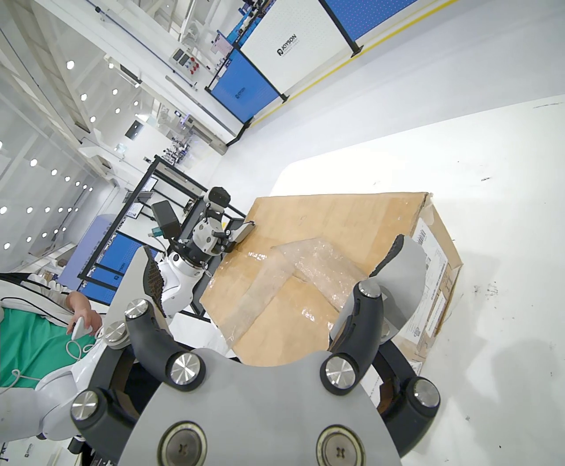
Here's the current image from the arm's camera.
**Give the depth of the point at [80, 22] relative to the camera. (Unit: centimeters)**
The depth is 257.1cm.

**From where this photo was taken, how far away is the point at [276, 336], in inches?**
Roughly 9.4in from the viewpoint.

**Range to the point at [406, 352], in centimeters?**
21.0cm, roughly.

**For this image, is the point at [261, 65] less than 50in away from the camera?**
No

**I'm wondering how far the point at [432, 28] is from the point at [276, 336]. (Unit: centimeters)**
260.4cm or so.

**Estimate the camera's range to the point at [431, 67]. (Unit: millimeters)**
1368mm, roughly.

